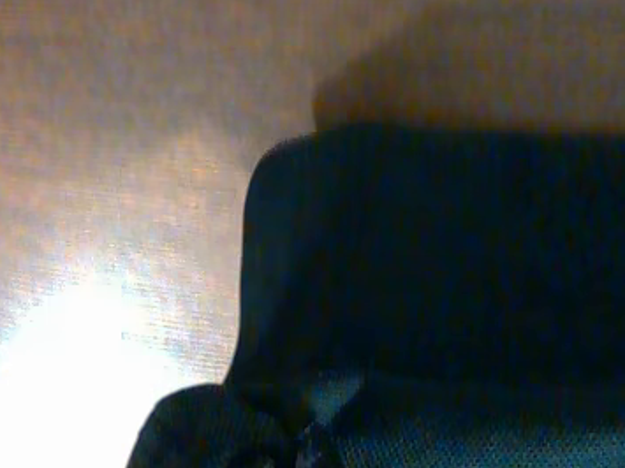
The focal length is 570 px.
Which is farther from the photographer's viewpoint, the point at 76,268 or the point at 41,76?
the point at 76,268

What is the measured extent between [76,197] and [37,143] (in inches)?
0.84

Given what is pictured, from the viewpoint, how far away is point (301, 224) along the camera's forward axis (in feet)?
0.578

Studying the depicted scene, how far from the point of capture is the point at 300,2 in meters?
0.162

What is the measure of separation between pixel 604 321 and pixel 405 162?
0.078 meters

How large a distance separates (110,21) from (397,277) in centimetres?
11.5

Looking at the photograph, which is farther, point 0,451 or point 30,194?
point 0,451

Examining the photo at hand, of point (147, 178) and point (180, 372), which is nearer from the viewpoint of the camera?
point (147, 178)

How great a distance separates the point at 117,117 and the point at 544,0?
128mm

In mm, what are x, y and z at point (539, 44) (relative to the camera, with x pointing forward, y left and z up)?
(160, -62, 52)

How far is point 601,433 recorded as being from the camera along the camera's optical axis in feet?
0.478

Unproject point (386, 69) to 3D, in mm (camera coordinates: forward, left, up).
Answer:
(166, -21, 47)

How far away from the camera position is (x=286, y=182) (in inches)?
6.94

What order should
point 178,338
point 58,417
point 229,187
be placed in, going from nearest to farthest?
point 229,187 < point 178,338 < point 58,417

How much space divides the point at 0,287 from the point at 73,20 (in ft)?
0.336

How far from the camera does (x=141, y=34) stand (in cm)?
16.9

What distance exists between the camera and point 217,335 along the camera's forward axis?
20.6 cm

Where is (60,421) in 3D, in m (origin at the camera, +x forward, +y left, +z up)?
(0.229, 0.104, -0.077)

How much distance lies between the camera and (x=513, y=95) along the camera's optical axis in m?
0.165

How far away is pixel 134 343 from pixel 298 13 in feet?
0.427

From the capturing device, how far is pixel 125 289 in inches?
7.95

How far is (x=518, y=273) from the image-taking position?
6.96 inches

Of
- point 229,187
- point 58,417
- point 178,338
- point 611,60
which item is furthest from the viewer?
point 58,417
